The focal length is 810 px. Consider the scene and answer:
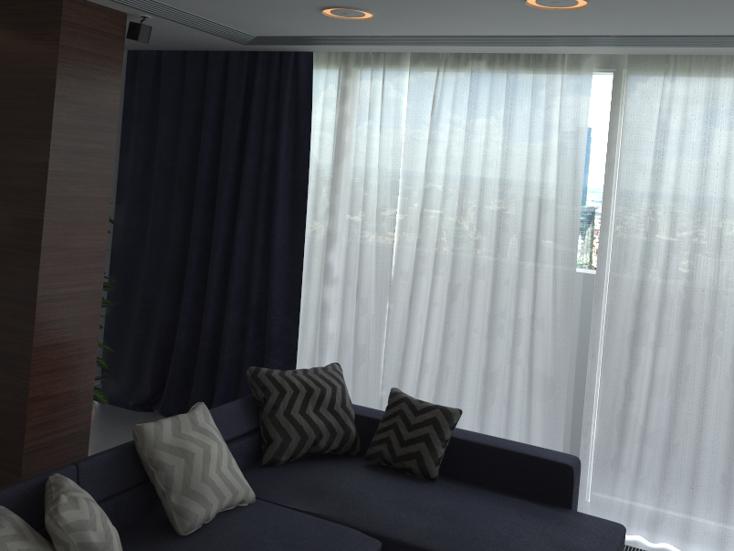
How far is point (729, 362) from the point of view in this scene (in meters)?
4.23

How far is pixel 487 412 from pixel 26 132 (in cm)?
295

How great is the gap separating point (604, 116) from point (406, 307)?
1632mm

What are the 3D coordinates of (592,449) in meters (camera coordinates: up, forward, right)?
(-0.95, 4.67, 1.25)

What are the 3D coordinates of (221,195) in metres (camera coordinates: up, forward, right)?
(0.54, 5.39, -0.98)

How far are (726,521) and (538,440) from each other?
993 mm

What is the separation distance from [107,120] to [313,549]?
2.41 meters

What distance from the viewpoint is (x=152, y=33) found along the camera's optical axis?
4836 mm

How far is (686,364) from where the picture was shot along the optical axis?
14.0 feet

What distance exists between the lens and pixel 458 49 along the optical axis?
4524 mm

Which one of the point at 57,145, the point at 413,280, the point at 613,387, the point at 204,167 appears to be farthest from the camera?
the point at 204,167

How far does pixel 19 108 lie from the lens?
13.1 ft

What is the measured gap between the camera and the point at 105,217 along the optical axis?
4329mm

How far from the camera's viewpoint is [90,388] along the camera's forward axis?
14.6 feet

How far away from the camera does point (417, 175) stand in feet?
16.2

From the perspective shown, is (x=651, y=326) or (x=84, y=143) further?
(x=651, y=326)

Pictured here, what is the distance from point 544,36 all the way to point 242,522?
264 centimetres

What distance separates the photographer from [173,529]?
3.32 metres

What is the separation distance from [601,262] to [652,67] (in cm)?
110

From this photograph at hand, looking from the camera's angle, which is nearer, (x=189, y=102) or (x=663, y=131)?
(x=663, y=131)

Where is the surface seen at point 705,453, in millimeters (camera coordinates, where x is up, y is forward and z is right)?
(-896, 4305, 1723)

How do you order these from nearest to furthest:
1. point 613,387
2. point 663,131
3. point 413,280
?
1. point 663,131
2. point 613,387
3. point 413,280

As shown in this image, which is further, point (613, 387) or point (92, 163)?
point (613, 387)
